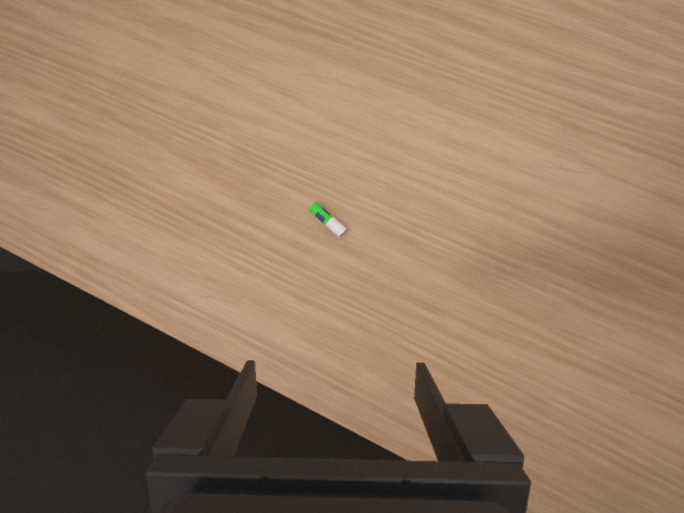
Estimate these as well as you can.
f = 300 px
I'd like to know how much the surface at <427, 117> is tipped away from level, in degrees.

0

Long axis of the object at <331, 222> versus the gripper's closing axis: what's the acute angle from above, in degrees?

42

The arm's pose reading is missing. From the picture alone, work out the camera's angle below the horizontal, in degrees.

86

